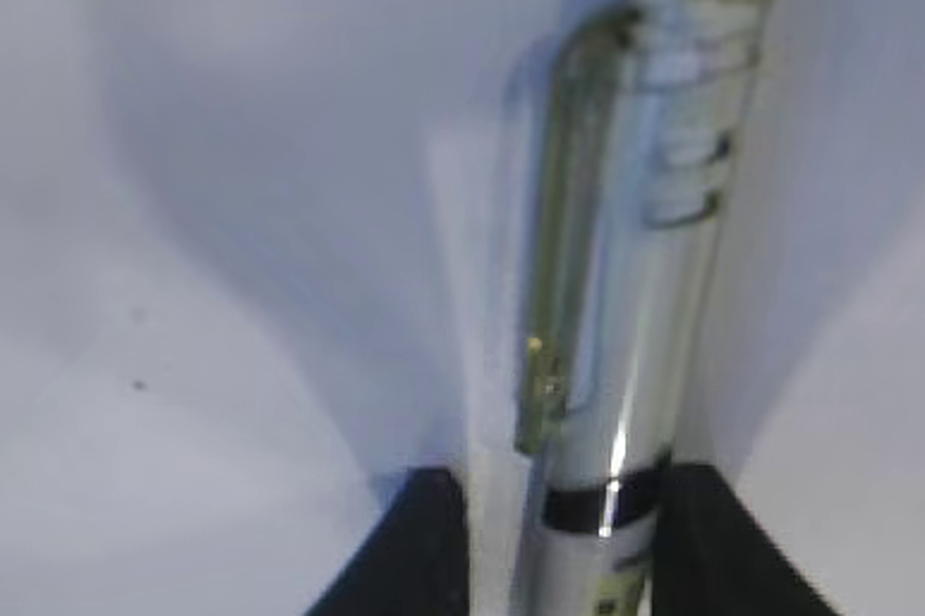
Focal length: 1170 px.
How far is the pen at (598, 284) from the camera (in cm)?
10.1
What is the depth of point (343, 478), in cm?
11.6
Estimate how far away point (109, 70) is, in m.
0.096
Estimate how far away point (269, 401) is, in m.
0.111
